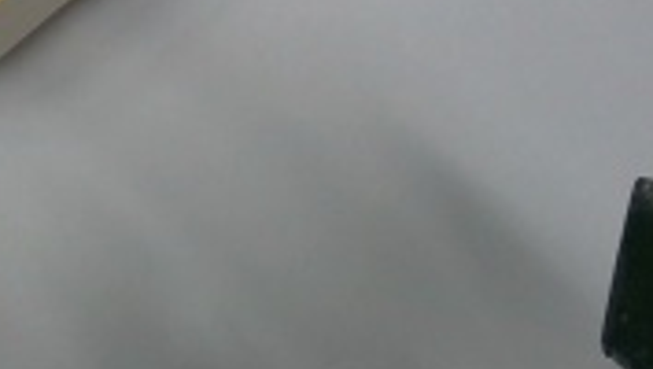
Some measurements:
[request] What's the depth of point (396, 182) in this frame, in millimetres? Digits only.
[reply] 184
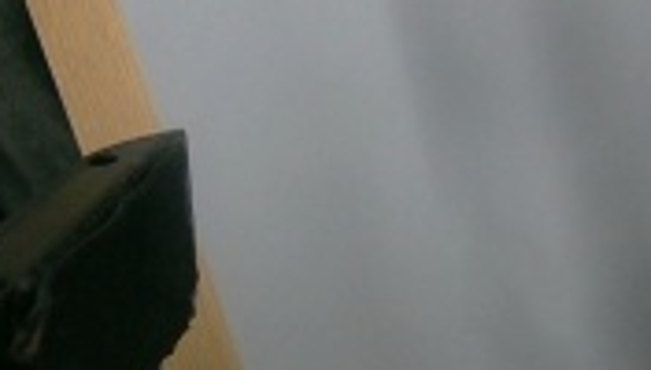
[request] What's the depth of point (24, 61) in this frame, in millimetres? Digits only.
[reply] 234
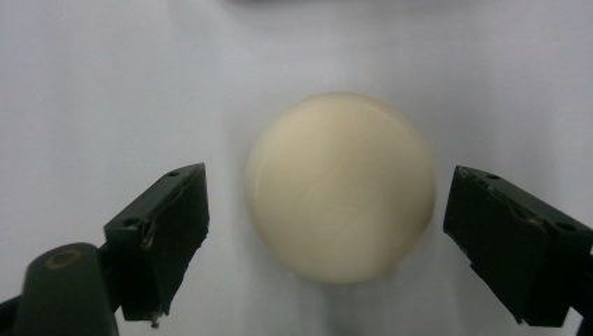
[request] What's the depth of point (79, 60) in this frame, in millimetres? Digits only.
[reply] 131
